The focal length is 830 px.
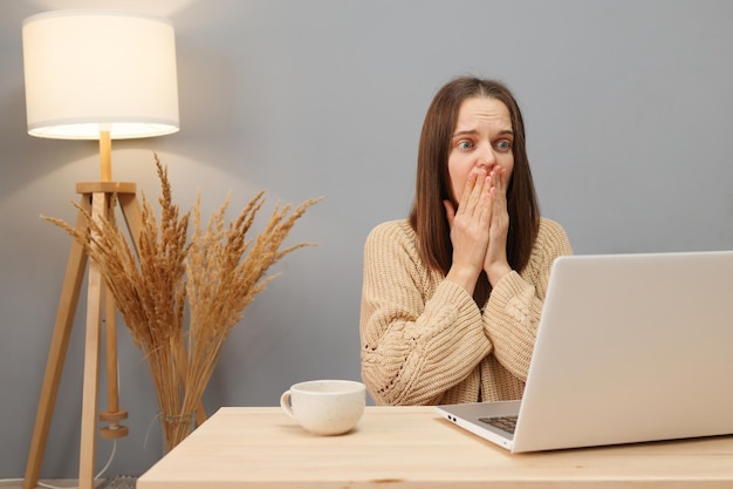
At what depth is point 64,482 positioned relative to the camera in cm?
249

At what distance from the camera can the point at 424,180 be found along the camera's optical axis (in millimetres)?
1761

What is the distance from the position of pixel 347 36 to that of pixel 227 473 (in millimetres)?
1890

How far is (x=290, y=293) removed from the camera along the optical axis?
249cm

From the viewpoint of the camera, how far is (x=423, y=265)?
170cm

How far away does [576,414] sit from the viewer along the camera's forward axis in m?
0.84

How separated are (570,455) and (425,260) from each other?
87 centimetres

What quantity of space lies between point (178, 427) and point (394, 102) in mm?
1118

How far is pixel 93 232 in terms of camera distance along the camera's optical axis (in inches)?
87.7

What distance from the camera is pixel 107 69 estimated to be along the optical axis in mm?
2107

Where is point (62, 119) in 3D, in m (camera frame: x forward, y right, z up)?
(2.10, -0.77, 0.32)

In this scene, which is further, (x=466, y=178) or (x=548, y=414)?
(x=466, y=178)

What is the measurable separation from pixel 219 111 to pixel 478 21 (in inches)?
32.3

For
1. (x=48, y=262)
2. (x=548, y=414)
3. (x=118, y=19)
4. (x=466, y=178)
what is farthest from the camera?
(x=48, y=262)

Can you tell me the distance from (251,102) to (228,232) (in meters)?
0.52

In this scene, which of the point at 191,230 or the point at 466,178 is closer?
the point at 466,178

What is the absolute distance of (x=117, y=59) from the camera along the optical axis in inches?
83.4

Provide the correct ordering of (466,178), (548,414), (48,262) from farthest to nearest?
(48,262)
(466,178)
(548,414)

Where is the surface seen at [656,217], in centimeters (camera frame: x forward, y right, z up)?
(249, 87, 8)

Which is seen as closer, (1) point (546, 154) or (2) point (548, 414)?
(2) point (548, 414)

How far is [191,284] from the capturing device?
83.0 inches

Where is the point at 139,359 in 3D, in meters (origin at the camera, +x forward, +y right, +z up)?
(2.49, -0.68, -0.35)

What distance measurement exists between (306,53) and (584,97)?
0.84 meters
